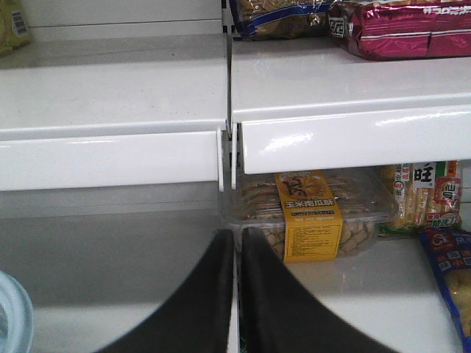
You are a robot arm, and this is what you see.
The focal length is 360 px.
1. Looking at this photo, what's the depth of the yellow label near (309,213)? Use a full sentence.
The yellow label near (309,213) has a depth from the camera of 476 mm.
2. How far sideways must you move the gripper to be aligned with the yellow label near (309,213)? Use a full sentence.
Centering the tool tip on the yellow label near (309,213) calls for a sideways translation of 97 mm right.
